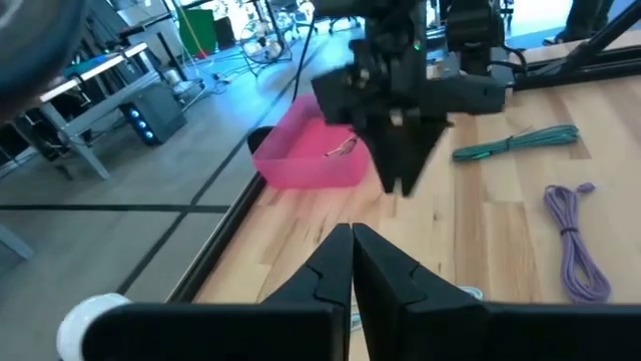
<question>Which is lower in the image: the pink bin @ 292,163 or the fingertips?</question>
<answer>the fingertips</answer>
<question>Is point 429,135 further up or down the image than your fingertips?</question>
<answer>up</answer>
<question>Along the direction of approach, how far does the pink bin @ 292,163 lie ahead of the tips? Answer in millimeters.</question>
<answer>403 millimeters</answer>
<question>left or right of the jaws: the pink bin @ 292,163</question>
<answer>left</answer>
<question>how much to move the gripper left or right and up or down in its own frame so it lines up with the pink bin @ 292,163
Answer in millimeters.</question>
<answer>left 59 millimeters, down 92 millimeters</answer>
